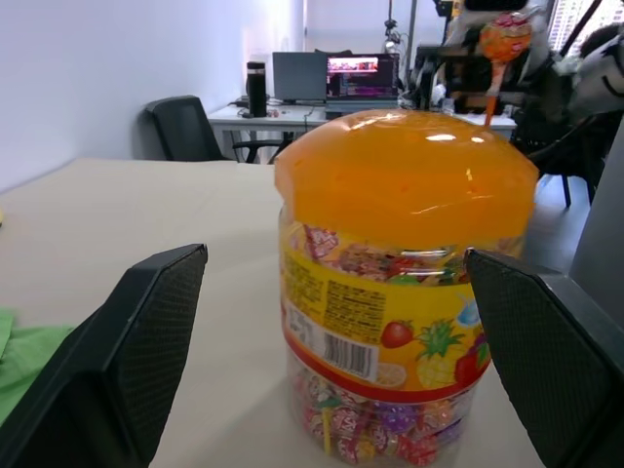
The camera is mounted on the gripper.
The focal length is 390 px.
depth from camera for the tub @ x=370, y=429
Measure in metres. 0.21 metres
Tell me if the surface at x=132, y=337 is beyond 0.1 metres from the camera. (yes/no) No
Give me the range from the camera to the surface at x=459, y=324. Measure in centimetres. 17 centimetres
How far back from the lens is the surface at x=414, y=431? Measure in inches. 8 inches
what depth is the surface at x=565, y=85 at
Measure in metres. 0.41 metres
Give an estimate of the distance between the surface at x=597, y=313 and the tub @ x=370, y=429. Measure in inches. 7 inches
